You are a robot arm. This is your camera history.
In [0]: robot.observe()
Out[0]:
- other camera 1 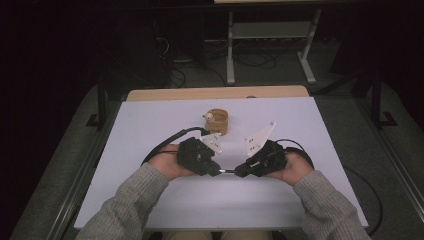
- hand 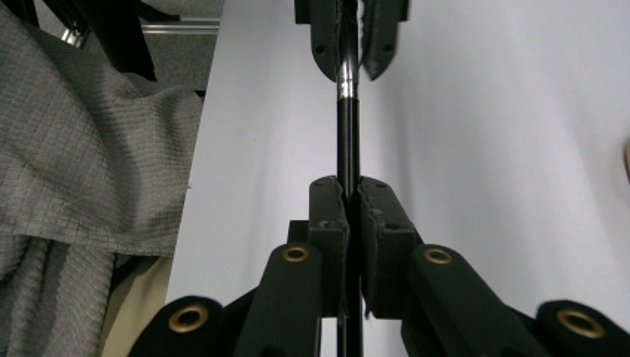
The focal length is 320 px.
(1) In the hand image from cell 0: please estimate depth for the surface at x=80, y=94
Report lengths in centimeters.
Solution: 33cm
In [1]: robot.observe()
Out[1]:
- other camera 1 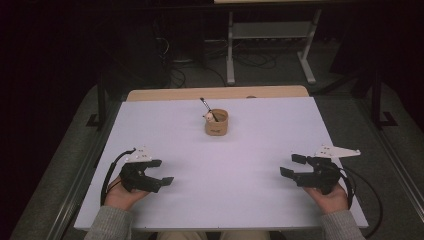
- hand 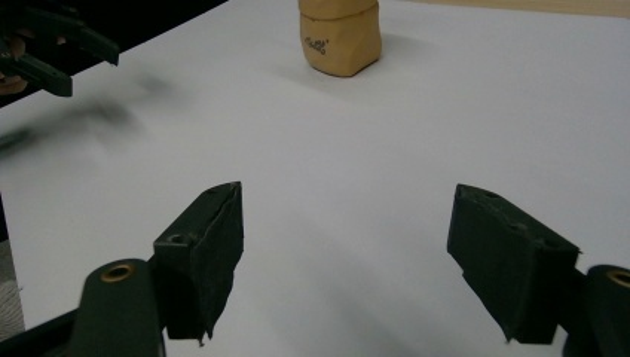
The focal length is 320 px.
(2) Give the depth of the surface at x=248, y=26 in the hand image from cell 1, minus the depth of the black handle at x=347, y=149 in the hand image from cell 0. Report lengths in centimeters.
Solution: 41cm
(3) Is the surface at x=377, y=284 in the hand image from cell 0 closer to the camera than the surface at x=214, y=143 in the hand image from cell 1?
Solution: yep
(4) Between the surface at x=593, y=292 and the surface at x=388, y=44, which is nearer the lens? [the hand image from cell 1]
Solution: the surface at x=593, y=292
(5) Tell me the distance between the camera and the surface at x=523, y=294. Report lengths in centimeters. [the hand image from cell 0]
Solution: 20cm
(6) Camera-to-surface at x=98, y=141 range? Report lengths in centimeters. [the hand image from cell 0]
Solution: 30cm
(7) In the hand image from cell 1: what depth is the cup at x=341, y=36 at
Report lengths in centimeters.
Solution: 30cm
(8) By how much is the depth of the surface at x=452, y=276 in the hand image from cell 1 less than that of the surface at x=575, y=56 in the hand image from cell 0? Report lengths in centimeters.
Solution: 11cm
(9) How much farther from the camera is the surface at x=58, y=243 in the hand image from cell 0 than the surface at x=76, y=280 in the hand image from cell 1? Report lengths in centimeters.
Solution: 6cm
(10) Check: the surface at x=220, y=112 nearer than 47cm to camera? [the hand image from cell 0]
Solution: yep
